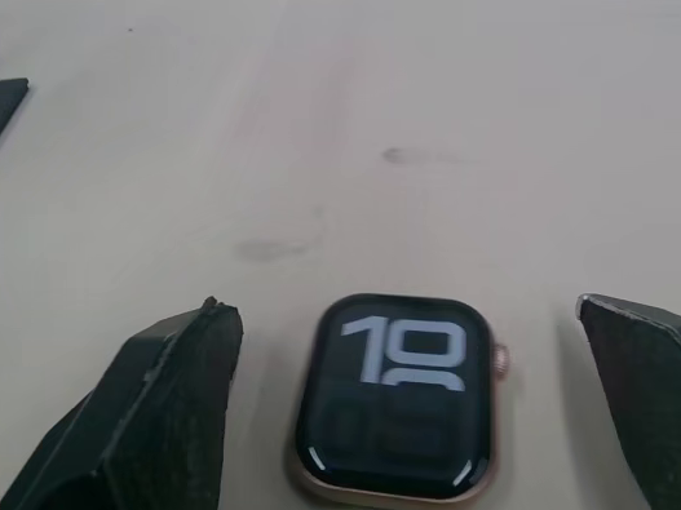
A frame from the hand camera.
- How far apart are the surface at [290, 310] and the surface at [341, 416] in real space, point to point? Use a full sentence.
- The surface at [290, 310] and the surface at [341, 416] sit about 3.1cm from each other.
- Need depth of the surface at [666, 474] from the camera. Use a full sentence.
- As far as I can tell, the surface at [666, 474] is 7.2cm from the camera.
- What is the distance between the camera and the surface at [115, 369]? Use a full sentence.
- Seen from the camera, the surface at [115, 369] lies at a depth of 6.6cm.
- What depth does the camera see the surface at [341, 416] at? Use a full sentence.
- The surface at [341, 416] lies at roughly 9.0cm from the camera.
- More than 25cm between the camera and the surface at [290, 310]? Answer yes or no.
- no
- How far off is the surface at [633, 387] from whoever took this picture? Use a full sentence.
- The range from the camera to the surface at [633, 387] is 8.1cm.
